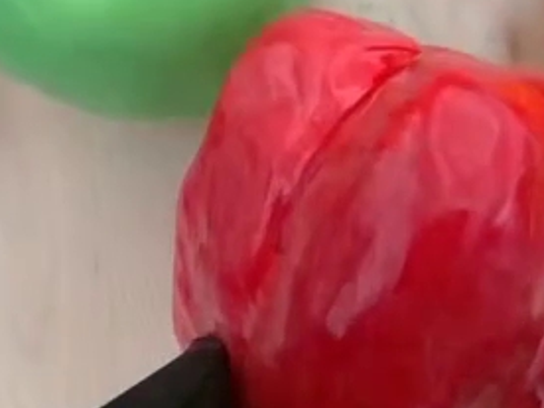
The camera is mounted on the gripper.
Find the depth of point x=131, y=302. Tell me briefly. -> The range from the camera to point x=131, y=302 is 185 millimetres.
how far away is the glossy red bell pepper near x=407, y=271 from the camera in this shot
Answer in a sentence. -> Judging by eye, the glossy red bell pepper near x=407, y=271 is 82 millimetres from the camera.
i need the depth for point x=138, y=146
Answer in a sentence. -> From where the picture was taken, point x=138, y=146 is about 184 millimetres away.
Is it the case that point x=424, y=36 lies farther from the camera than point x=272, y=170? Reply YES or NO. -> YES
Calculate the distance from the glossy red bell pepper near x=407, y=271 to point x=138, y=146. Answer in a sentence. -> The distance from the glossy red bell pepper near x=407, y=271 to point x=138, y=146 is 118 millimetres.
Camera-to-point x=343, y=401 range? Tell me briefly. -> Point x=343, y=401 lies at roughly 87 millimetres from the camera.
Find the depth of point x=529, y=278. Answer in a sentence. -> From where the picture was taken, point x=529, y=278 is about 83 millimetres away.
What's the camera depth reading for point x=458, y=349? Tell me briefly. -> Point x=458, y=349 is at a depth of 84 millimetres.
